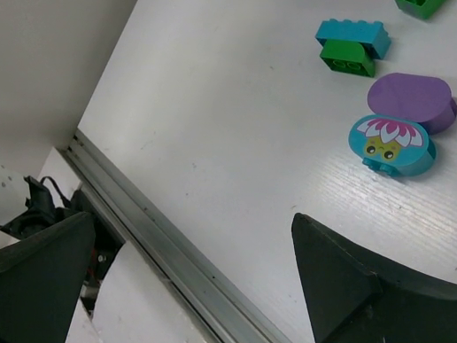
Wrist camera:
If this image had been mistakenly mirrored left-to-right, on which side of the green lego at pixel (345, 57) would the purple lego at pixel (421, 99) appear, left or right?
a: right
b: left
b: left
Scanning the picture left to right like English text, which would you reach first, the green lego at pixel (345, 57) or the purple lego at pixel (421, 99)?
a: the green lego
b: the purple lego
a: the green lego
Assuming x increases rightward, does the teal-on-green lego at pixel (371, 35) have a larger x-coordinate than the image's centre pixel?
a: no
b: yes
b: yes
